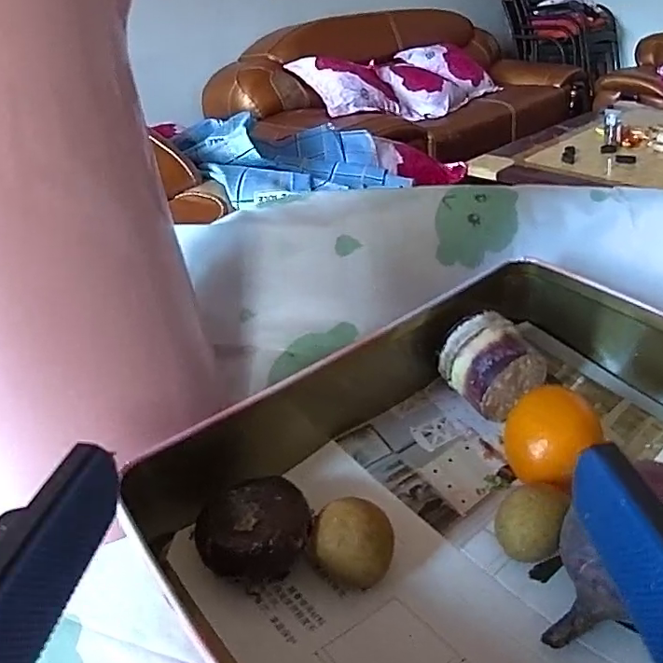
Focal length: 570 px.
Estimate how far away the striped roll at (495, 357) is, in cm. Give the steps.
Physical size ≈ 3.3 cm
Edges: (457, 393), (519, 336)
Size in the image = √((519 − 457)² + (393 − 336)²) = 84 px
Distance from the camera = focal length × physical size ÷ size in the image = 570 × 3.3 ÷ 84 = 22.4 cm
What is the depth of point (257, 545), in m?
0.16
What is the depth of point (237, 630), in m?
0.15
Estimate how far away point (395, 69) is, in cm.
251.2
